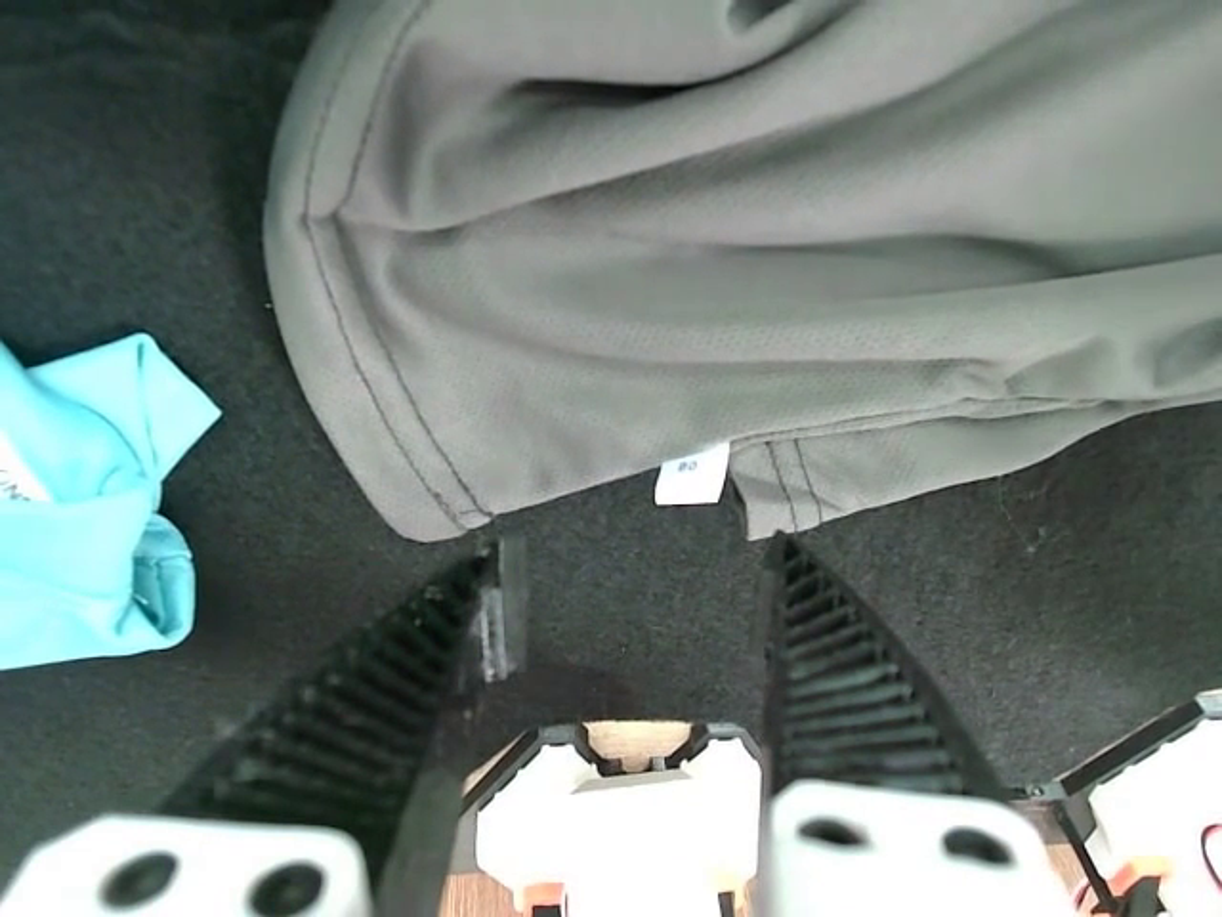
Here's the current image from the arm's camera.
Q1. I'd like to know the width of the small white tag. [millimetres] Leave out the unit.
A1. 14

